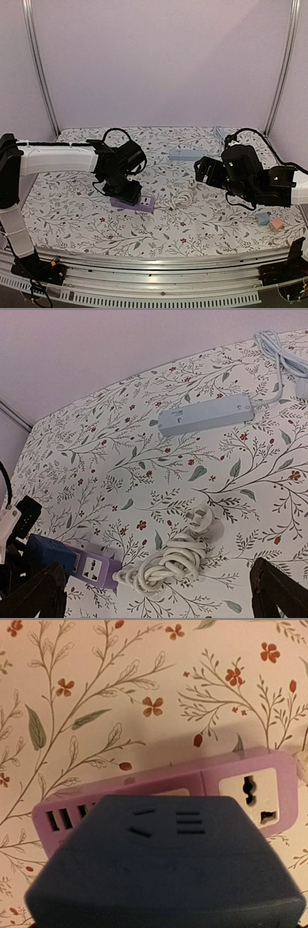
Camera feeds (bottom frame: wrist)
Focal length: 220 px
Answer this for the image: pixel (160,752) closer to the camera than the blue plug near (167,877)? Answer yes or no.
no
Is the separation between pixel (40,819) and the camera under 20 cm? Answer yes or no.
yes
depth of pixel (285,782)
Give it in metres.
0.106 m
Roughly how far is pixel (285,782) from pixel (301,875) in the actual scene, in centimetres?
11.7 cm
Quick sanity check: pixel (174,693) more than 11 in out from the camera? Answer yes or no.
no
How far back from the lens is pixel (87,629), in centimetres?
12.6 cm
